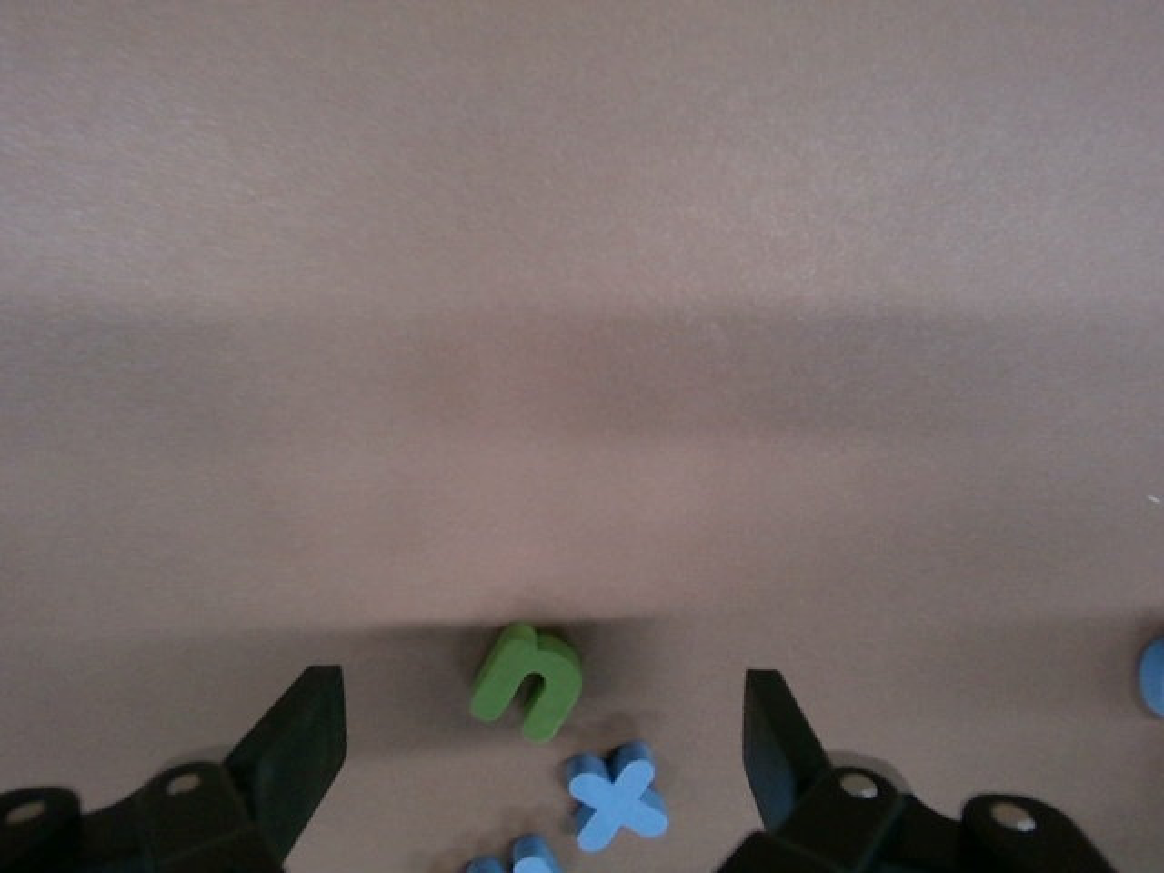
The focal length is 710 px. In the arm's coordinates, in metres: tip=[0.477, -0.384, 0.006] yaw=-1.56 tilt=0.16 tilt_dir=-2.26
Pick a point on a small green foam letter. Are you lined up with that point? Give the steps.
Small green foam letter: at (522, 653)
Going straight down, the gripper lands at: (542, 700)
Offset right in the picture ≈ -0.005 m
Offset up in the picture ≈ 0.013 m
Picture right, in the arm's axes = (cos(yaw), sin(yaw)) = (cos(-1.56), sin(-1.56)) = (0.011, -1.000)
Picture up, in the arm's axes = (-sin(yaw), cos(yaw)) = (1.000, 0.011)
Move = offset right × picture right + offset up × picture up = -0.005 × (0.011, -1.000) + 0.013 × (1.000, 0.011) = (0.013, 0.005) m
Target = tip + move = (0.477, -0.384) + (0.013, 0.005) = (0.490, -0.379) m
Distance to move = √(0.013² + 0.005²) = 0.014 m
Lined up (within 0.02 m)? 0.014 < 0.02, so yes
